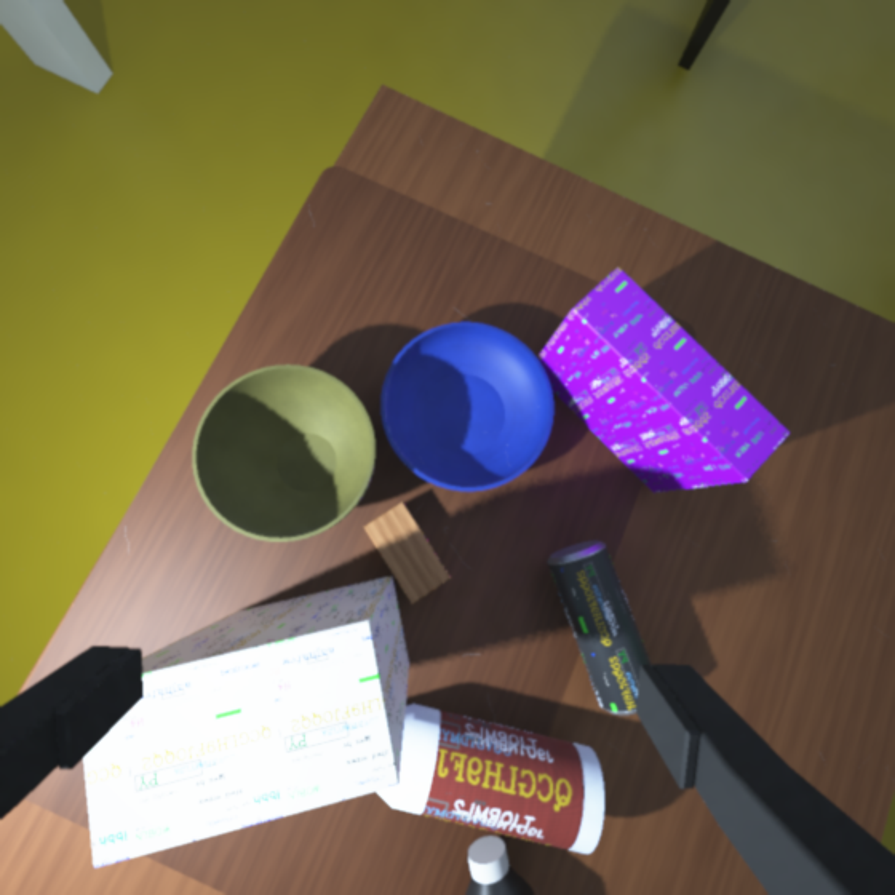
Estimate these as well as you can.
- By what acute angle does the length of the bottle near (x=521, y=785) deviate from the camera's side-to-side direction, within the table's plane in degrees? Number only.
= 14
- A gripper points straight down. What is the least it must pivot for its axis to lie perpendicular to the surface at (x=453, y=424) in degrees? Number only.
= 0
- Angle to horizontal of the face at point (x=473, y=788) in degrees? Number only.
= 5
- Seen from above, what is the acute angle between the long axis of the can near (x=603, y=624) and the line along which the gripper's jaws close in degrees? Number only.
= 69
